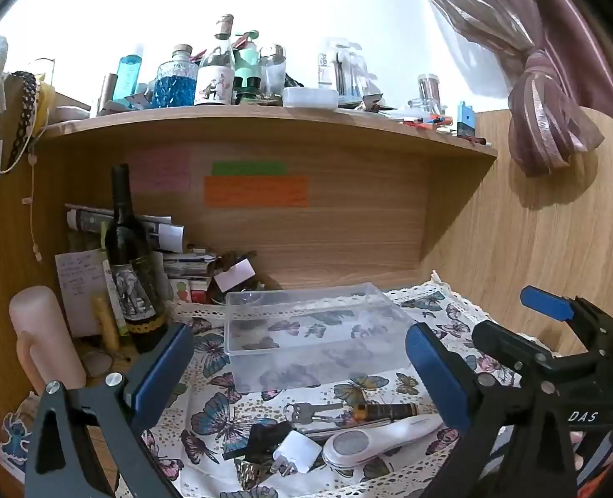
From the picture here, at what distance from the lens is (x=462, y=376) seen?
6.4 cm

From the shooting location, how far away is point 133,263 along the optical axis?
0.936 ft

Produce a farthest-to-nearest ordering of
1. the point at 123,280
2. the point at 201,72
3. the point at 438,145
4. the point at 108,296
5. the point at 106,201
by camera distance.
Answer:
the point at 106,201 > the point at 438,145 > the point at 108,296 > the point at 123,280 > the point at 201,72

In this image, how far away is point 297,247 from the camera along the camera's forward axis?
54.5cm

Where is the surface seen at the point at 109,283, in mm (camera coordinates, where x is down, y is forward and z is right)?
(54, 309, -305)

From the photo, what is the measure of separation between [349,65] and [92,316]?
0.671 m

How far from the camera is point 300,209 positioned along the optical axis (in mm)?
524

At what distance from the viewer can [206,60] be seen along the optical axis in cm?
25.4

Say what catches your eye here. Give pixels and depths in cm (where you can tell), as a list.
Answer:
- white plug adapter (296, 452): 17.9 cm
- shelf (259, 121): 28.2 cm
- gold band (388, 410)
- butterfly cloth (226, 404): 25.6 cm
- dark wine bottle (132, 266): 28.5 cm
- clear plastic box (313, 333)

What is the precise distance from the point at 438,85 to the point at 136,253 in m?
0.691

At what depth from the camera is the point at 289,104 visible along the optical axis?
0.832 feet

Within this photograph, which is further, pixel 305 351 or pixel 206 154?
pixel 206 154

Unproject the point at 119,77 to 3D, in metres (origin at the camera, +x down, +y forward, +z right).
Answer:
(-0.280, 0.258, -0.301)

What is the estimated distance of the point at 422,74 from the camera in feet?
1.467

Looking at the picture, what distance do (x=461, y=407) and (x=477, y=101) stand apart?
0.632 meters

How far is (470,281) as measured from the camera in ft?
1.512

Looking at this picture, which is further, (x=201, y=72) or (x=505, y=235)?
(x=505, y=235)

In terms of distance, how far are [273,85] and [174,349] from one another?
397mm
